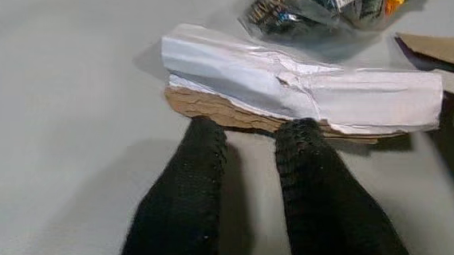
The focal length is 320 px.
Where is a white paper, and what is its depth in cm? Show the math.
Pixel: (361, 101)
Opposite edges: (161, 57), (438, 113)
Size in the image = √((438 - 161)² + (113 - 57)²) = 283 px
True size ≈ 10.2 cm
Distance = focal length · true size / size in the image = 320 · 10.2 / 283 = 11.5 cm
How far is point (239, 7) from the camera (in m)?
0.161
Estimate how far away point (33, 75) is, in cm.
12.0
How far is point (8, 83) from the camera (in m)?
0.117
